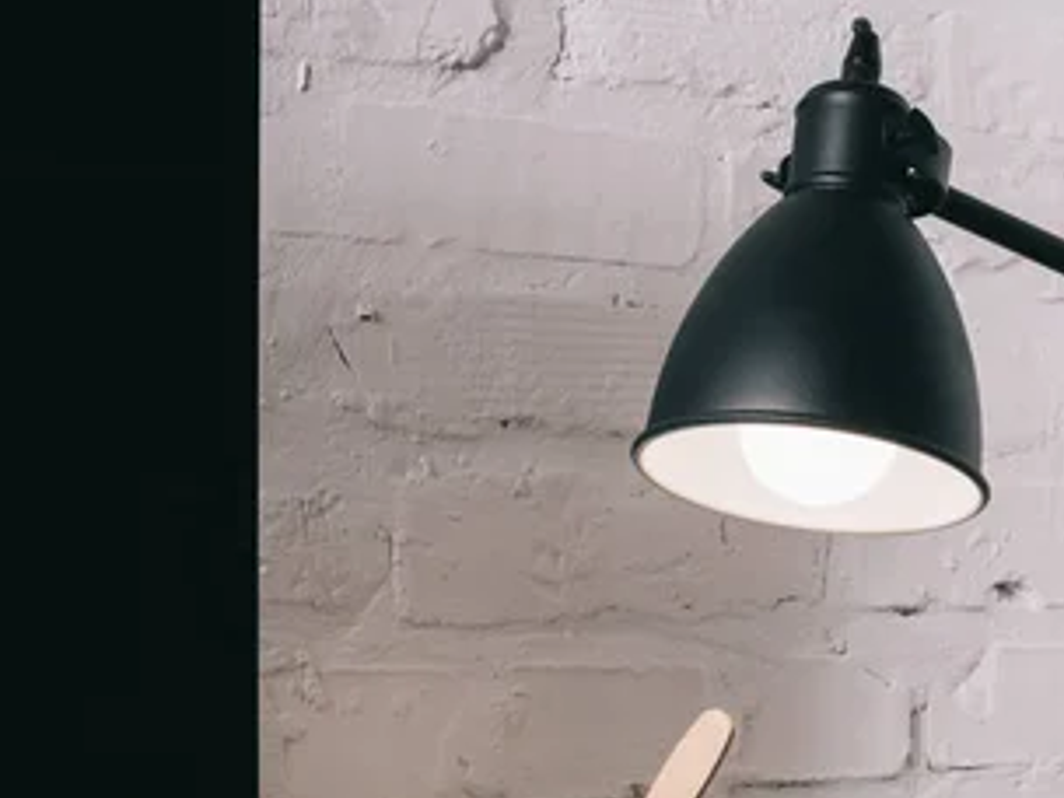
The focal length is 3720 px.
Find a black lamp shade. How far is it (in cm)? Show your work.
Location: (824, 376)
Edges: (803, 526), (845, 190)
Apparent span = √((845 - 803)² + (526 - 190)²) = 339 px
Actual span ≈ 13.5 cm
Distance = focal length · actual span / apparent span = 3720 · 13.5 / 339 = 148.1 cm
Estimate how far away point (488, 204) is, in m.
1.72
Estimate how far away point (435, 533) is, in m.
1.70
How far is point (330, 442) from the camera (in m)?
1.68
